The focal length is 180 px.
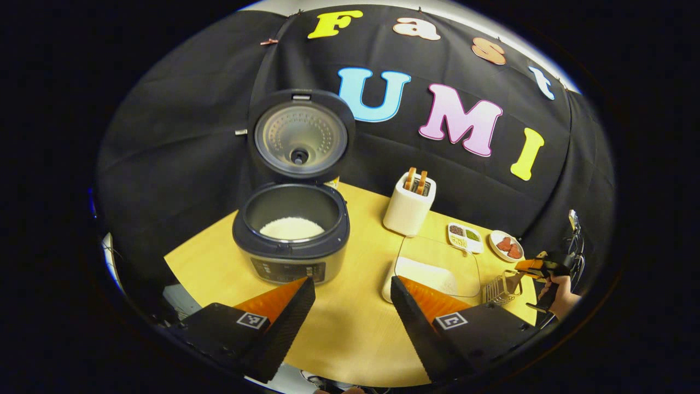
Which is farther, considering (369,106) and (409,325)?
(369,106)

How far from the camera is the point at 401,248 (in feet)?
1.551

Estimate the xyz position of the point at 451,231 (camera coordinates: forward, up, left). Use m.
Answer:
(0.565, -0.130, -0.373)

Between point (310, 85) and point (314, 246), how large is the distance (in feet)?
2.685

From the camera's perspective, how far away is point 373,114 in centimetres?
64.1

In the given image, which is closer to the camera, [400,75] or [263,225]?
[263,225]

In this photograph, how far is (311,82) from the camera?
2.104 feet

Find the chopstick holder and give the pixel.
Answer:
(499, 287)

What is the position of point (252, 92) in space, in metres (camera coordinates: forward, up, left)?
(0.680, 0.682, 0.552)

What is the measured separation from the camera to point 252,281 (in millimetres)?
305

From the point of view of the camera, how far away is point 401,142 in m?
0.655

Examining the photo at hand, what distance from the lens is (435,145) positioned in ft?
2.005

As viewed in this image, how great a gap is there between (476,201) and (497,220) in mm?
177

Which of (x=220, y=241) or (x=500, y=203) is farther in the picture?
(x=500, y=203)

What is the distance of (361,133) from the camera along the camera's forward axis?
2.277 ft

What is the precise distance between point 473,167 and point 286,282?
761 mm

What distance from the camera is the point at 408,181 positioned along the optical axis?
49.1cm

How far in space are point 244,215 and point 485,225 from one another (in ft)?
3.015

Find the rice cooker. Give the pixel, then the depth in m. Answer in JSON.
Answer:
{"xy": [290, 229], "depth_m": 0.400}
